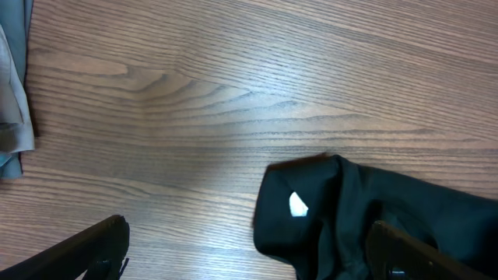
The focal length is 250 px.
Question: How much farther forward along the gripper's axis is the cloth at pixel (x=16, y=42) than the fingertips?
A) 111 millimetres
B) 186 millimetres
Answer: B

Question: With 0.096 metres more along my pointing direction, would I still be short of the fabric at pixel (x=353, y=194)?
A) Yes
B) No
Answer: A

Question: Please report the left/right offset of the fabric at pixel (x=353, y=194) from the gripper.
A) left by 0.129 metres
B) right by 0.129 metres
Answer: B

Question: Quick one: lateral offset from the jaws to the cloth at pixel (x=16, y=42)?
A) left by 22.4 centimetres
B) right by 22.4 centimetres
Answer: A

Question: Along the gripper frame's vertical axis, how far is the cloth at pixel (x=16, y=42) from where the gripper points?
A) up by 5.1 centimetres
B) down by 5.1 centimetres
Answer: A

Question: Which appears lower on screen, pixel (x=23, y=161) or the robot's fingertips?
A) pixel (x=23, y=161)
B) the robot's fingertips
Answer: B

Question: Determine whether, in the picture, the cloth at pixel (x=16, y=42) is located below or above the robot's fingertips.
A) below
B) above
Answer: B

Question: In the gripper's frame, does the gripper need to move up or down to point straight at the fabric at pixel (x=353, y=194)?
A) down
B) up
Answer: A

